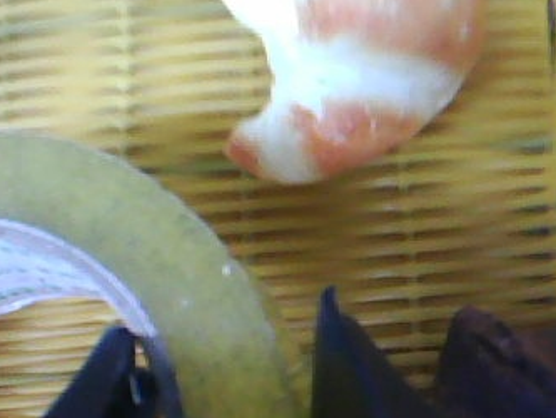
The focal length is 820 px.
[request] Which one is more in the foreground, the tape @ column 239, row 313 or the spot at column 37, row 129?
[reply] It's the tape @ column 239, row 313.
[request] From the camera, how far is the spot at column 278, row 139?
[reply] Its depth is about 19.1cm.
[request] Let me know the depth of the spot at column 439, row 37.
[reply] I'd say 17.8cm.
